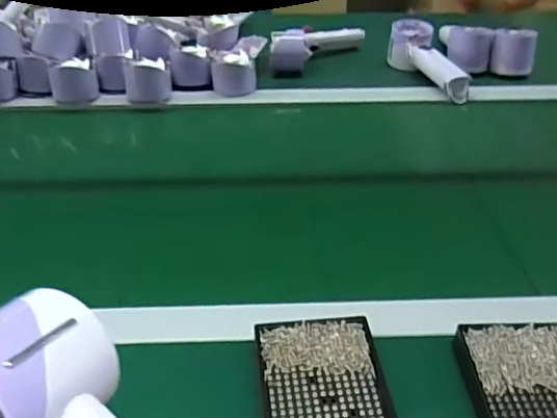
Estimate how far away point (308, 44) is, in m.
0.933
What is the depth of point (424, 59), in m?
0.865
